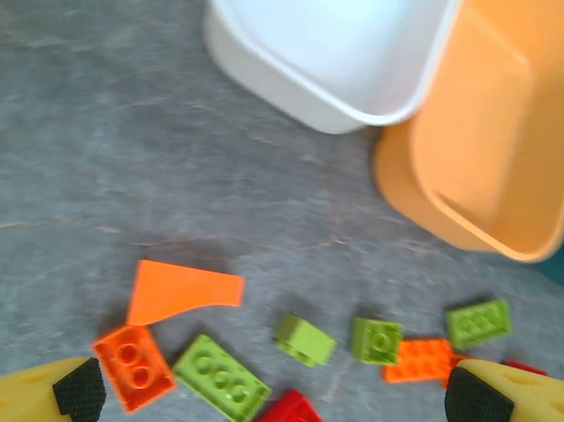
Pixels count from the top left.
Prompt: Does nudging the lime green lego at <206, 368> on its right side, as the camera sees it, move it farther or closer, relative to the orange brick at <423, 358>?
Response: farther

Prompt: Sliding the orange brick at <423, 358> straight sideways out of the frame, which way is the shorter trip, right or left?
Response: right

